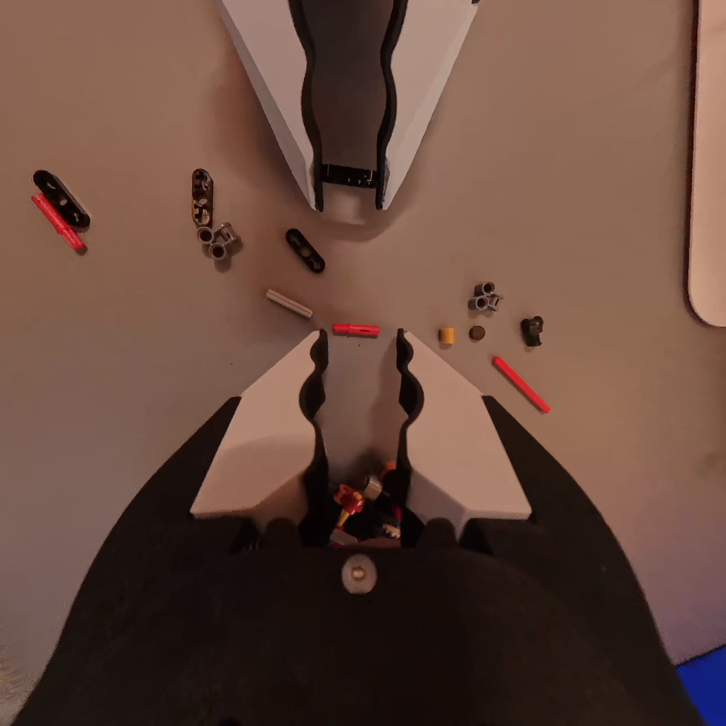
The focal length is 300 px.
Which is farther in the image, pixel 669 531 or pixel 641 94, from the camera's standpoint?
pixel 669 531

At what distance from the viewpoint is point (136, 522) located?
0.060m

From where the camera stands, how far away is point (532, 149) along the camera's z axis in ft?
0.510

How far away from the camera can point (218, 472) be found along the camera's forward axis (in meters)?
0.070

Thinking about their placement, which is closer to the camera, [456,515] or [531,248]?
[456,515]

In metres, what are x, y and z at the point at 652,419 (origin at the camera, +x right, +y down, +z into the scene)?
(0.184, 0.036, 0.193)

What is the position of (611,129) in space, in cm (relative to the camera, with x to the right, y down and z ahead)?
(13.0, -12.2, 15.9)

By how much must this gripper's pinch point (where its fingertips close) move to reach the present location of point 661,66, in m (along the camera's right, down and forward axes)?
(0.154, -0.138, 0.005)

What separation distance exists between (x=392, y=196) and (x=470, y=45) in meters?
0.087

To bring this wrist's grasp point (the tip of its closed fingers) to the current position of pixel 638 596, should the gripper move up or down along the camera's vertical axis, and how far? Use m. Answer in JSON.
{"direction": "down", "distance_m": 0.054}

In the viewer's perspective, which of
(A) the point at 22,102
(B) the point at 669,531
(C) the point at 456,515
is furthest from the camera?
(B) the point at 669,531

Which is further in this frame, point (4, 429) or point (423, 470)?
point (4, 429)

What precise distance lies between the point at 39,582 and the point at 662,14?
425mm

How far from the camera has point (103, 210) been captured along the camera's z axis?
0.437ft

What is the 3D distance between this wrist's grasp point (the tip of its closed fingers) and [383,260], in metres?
0.038

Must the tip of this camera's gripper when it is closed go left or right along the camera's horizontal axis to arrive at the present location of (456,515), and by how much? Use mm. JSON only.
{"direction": "right", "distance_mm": 19}

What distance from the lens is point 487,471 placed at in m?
0.071

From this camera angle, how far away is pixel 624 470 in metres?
0.197

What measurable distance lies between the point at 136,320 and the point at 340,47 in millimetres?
155

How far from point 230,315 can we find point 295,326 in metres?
0.031

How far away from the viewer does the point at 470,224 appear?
157mm

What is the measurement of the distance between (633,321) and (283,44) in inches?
8.52

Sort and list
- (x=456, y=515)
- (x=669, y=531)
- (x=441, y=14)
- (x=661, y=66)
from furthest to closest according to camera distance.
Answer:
1. (x=669, y=531)
2. (x=661, y=66)
3. (x=441, y=14)
4. (x=456, y=515)

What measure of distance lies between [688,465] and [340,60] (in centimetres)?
31.3

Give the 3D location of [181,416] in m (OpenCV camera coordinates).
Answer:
(-0.091, 0.027, 0.152)

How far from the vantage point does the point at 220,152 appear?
0.136m

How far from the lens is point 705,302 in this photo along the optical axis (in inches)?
7.12
